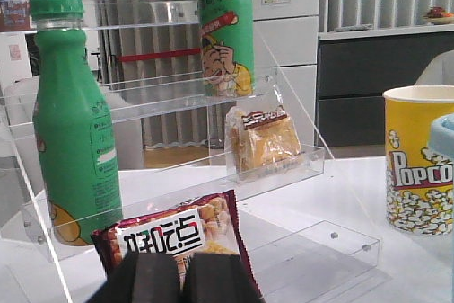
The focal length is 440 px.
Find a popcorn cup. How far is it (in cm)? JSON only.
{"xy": [424, 158], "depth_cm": 53.6}
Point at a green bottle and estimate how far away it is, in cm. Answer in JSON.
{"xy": [75, 131], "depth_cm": 35.9}
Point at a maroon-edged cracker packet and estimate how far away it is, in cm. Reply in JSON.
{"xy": [178, 236], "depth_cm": 37.9}
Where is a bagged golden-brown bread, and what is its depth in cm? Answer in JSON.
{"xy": [261, 139], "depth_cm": 49.6}
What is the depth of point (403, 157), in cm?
55.4
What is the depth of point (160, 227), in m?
0.371
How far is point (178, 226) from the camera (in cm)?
38.0
